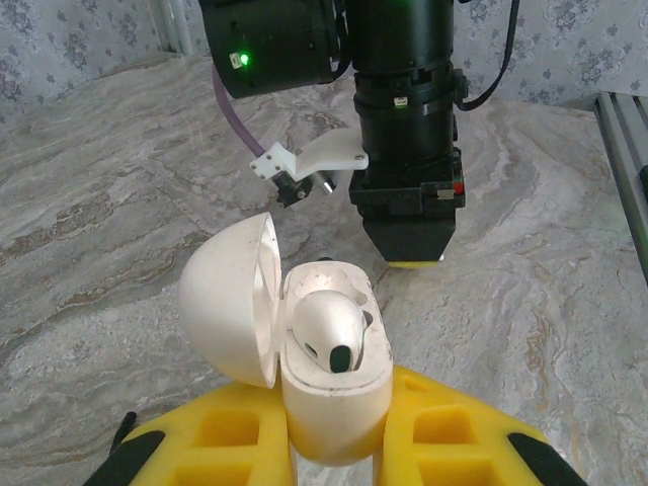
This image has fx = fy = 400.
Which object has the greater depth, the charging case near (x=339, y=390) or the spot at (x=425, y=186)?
the spot at (x=425, y=186)

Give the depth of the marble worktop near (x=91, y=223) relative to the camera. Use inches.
It's 14 in away.

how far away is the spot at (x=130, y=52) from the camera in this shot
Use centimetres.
The camera is 67 cm from the spot at (x=130, y=52).

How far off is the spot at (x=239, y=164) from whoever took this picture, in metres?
Maybe 0.43 m.

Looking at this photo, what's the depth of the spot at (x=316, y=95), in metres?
Depth: 0.55 m.

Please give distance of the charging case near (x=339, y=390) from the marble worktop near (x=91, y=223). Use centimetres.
approx 37 cm

